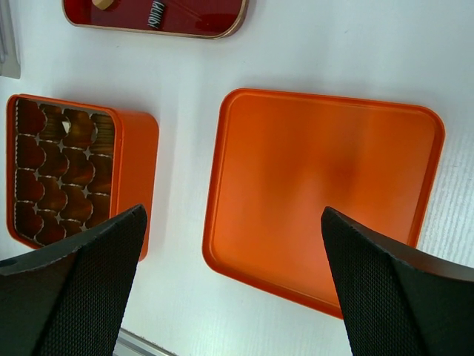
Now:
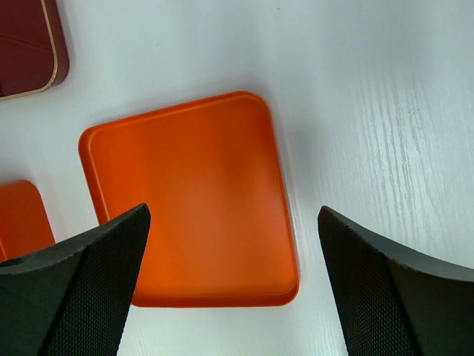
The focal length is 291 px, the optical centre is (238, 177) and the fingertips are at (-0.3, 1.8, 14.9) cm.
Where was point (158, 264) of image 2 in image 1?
[247, 238]
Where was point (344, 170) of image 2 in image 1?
out of view
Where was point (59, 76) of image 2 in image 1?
[233, 30]
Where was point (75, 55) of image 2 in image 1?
[253, 13]
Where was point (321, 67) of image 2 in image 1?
out of view
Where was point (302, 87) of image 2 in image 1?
out of view
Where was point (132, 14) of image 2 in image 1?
out of view
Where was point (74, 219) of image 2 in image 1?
[184, 167]
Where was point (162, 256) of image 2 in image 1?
[254, 233]
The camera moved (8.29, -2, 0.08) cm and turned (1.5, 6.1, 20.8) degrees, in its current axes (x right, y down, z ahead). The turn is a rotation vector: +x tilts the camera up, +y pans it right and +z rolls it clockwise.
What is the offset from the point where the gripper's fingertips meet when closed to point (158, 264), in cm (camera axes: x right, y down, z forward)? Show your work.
In image 1: (247, 238)
Lens distortion: small
With the camera's turn undone = (247, 238) rotated by (-1.5, -6.1, -20.8) degrees = (239, 244)
Parallax in x = 239 − 158 = 81 px
Pixels from centre = 239 − 238 = 1 px
Depth = (focal length × move right − pixels from centre × move ahead) / parallax = (291 × 8.29 − 1 × 0.08) / 81 = (2412.39 − 0.08) / 81 = 2412.31 / 81 = 29.8 cm
Right of the camera = (x − centre x) × depth / focal length = (158 − 238) × 29.8 / 291 = -8.2 cm
Down from the camera = (y − centre y) × depth / focal length = (264 − 177) × 29.8 / 291 = 8.9 cm
Offset = (right, down, depth) − fingertips = (-8.2, 8.9, 29.8) − (-0.3, 1.8, 14.9) = (-7.9, 7.1, 14.9) cm
Would the fingertips close on that exact spot? no
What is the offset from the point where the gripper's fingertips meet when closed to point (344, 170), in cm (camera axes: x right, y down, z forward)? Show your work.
In image 1: out of view, so can't triangulate
Depth ≈ 22.3 cm
Right of the camera = (x − centre x) × depth / focal length = (344 − 238) × 22.3 / 291 = 8.1 cm
Down from the camera = (y − centre y) × depth / focal length = (170 − 177) × 22.3 / 291 = -0.5 cm
Offset = (right, down, depth) − fingertips = (8.1, -0.5, 22.3) − (-0.3, 1.8, 14.9) = (8.4, -2.3, 7.4) cm
Would the fingertips close on that exact spot? no
